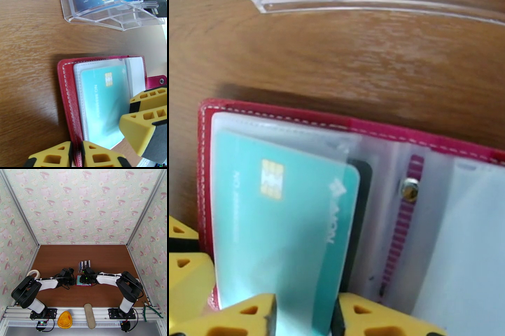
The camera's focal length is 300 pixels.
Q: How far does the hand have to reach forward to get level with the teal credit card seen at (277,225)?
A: 1.2 cm
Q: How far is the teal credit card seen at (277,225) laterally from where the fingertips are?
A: left: 1.5 cm
